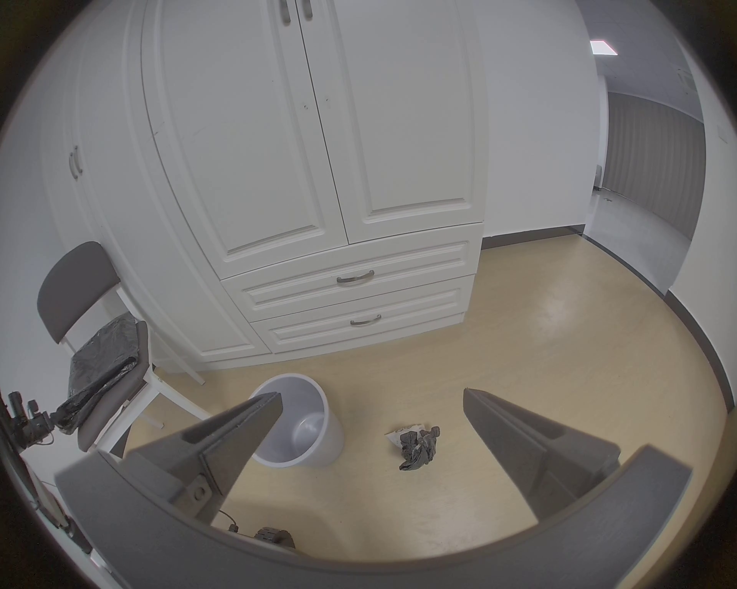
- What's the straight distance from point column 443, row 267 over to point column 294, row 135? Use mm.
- Approx. 524 mm
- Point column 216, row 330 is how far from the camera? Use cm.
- Approx. 62.2 cm
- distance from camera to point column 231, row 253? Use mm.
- Approx. 462 mm
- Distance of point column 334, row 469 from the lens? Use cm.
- Approx. 46.3 cm
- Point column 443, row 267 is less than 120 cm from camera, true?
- Yes
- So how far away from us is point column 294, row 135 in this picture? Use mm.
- Approx. 325 mm
